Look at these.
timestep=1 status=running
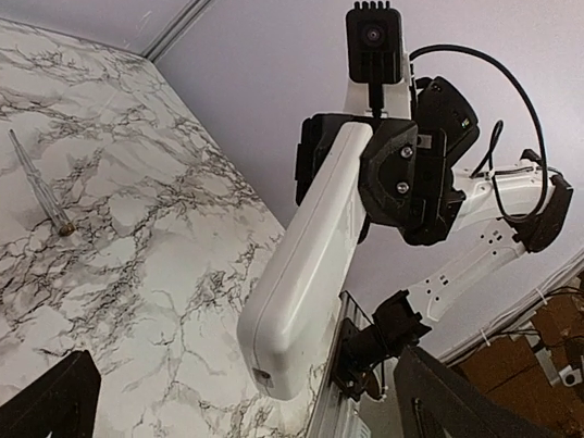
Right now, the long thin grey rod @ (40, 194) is 30.1 centimetres from the gripper tips.
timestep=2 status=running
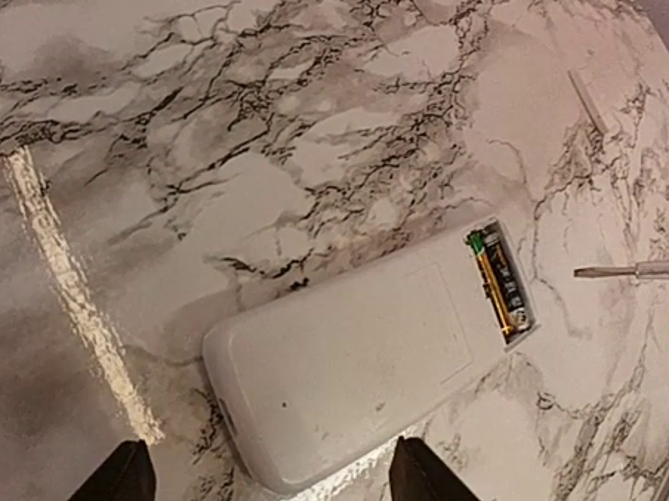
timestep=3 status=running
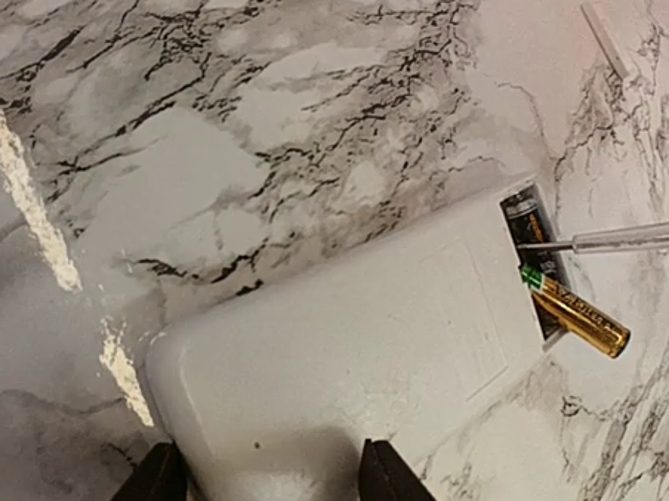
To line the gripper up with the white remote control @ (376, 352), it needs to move 2.3 centimetres right.
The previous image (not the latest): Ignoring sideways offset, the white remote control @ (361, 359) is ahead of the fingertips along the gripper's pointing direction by 4.6 centimetres.
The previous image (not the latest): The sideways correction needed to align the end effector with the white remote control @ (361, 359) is 2.6 centimetres right.
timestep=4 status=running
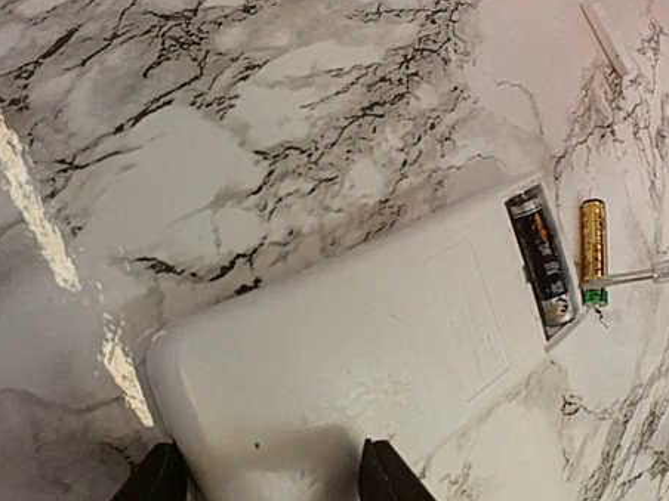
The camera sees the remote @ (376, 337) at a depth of 10.3 centimetres.
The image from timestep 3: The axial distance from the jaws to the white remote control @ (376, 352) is 1.8 centimetres.
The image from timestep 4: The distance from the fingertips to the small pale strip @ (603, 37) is 27.9 centimetres.
